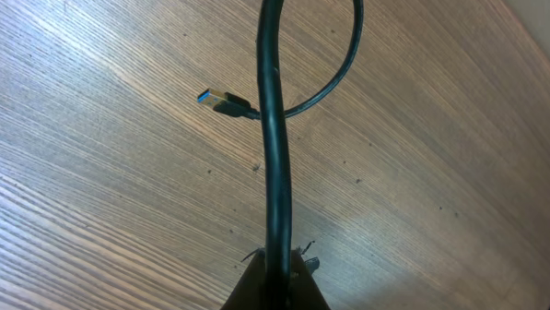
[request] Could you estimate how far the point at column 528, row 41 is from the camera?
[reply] Around 427 mm
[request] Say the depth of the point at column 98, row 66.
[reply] Around 275 mm
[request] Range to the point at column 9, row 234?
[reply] Around 268 mm
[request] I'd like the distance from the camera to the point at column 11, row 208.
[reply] Around 267 mm
